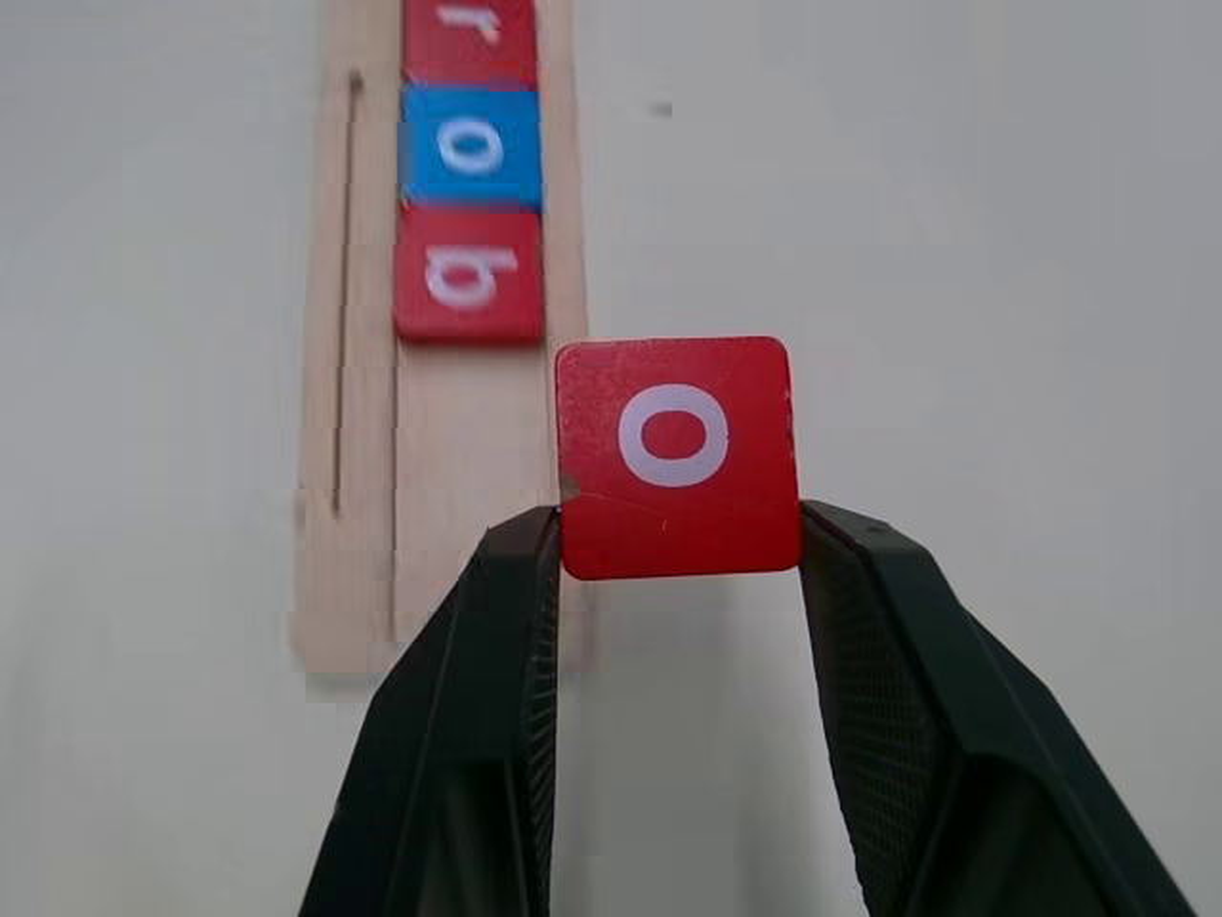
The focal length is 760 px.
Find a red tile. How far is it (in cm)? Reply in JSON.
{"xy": [676, 428], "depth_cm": 9.5}
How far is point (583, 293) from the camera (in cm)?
18.0
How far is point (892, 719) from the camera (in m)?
0.068
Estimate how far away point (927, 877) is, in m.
0.065
